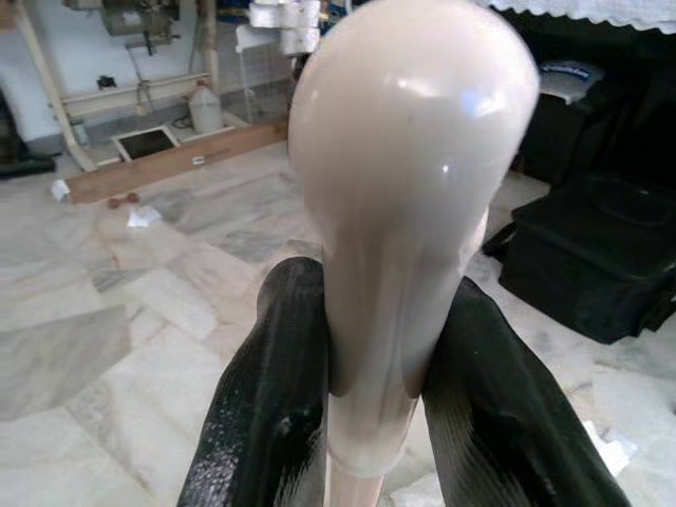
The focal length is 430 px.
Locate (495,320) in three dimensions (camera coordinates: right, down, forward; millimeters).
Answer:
(25, 11, 71)

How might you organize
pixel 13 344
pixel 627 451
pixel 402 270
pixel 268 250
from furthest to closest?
pixel 268 250 → pixel 13 344 → pixel 627 451 → pixel 402 270

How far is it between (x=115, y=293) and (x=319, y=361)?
134.6 cm

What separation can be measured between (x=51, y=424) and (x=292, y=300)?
3.672 ft

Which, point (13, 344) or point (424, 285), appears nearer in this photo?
point (424, 285)

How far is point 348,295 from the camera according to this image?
0.067 m

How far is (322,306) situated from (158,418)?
1016mm

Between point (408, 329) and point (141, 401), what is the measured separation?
1.064m

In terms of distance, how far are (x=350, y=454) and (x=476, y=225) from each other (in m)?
0.070

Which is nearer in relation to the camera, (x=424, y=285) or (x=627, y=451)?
(x=424, y=285)

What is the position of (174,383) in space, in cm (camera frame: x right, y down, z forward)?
(-39.7, 30.5, 100.2)

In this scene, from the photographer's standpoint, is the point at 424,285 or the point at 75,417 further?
the point at 75,417

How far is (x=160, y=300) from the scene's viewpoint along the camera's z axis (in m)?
1.212

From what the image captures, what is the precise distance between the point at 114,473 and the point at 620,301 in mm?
1164

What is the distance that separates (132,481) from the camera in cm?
84.4

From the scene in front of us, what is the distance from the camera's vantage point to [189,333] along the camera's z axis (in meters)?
1.119

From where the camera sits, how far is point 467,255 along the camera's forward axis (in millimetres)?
64

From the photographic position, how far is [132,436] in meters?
0.909

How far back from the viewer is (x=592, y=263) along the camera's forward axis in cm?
100.3

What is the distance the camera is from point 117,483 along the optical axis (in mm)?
841

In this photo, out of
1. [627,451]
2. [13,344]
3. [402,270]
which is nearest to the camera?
[402,270]

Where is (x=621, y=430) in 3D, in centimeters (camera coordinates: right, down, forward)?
(59.4, 37.8, 91.8)

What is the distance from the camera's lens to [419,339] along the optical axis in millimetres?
72
